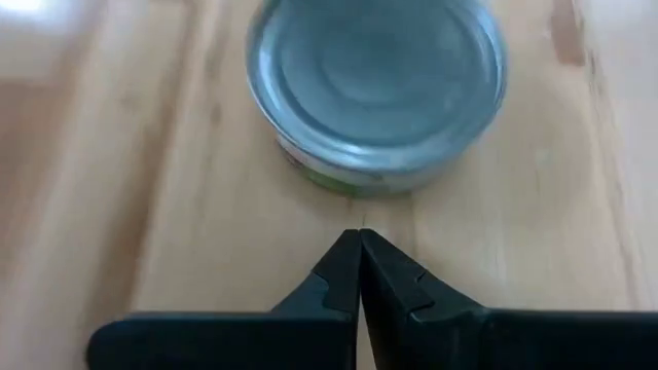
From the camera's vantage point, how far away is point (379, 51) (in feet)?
0.35

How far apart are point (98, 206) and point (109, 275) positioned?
0.089 feet

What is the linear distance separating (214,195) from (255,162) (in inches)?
0.79

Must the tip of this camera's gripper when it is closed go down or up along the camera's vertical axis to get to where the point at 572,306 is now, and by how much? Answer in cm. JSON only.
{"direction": "down", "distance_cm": 2.3}

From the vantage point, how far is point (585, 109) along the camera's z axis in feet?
0.47

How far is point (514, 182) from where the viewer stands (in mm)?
131

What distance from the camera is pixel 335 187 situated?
4.94 inches

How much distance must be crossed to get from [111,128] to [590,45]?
21.5 cm

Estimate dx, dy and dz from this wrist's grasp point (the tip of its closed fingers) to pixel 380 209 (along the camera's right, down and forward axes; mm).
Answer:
(9, -11, 17)

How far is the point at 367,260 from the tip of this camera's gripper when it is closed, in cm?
2.5

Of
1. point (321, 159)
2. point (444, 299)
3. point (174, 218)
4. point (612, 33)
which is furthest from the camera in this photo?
point (612, 33)

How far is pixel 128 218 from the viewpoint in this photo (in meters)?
0.12

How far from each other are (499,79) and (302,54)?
0.06 metres

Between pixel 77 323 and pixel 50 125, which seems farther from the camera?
pixel 50 125

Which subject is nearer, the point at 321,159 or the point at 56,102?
the point at 321,159

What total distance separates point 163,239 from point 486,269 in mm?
118

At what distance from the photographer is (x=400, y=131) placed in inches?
3.97

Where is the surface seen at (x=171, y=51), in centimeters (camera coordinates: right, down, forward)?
(-7.1, -6.0, 14.7)

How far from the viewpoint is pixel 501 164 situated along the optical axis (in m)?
0.13

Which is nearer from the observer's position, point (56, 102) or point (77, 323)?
point (77, 323)

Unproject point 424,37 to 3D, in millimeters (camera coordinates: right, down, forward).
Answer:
(30, -49, 108)

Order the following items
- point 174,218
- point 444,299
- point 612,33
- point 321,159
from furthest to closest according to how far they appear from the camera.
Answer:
point 612,33 → point 174,218 → point 321,159 → point 444,299

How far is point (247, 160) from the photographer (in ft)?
0.43

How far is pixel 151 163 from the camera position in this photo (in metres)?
0.13

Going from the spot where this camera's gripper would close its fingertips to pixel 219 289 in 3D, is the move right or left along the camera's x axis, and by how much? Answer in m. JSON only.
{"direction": "left", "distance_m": 0.049}

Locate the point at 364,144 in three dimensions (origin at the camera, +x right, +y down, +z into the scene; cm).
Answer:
(1.0, -1.3, 10.0)

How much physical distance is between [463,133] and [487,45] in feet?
0.10
